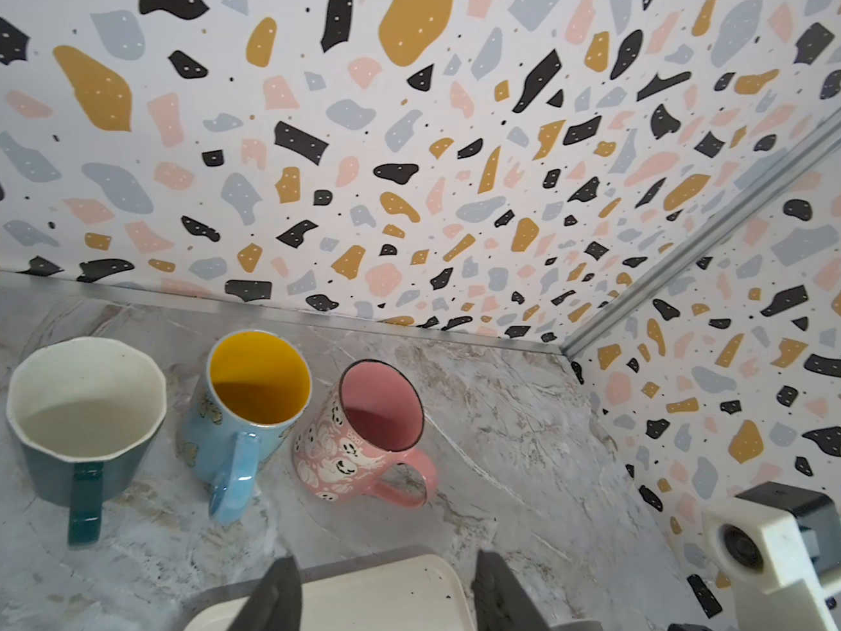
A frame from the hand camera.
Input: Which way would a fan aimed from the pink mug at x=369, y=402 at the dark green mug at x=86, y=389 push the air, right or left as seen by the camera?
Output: Left
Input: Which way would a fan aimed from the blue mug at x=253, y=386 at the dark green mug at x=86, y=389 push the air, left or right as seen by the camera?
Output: Left
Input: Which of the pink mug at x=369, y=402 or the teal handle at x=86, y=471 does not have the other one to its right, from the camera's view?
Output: The pink mug
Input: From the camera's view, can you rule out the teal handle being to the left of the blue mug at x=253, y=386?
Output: No
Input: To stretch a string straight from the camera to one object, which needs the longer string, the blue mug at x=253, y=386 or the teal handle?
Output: The blue mug
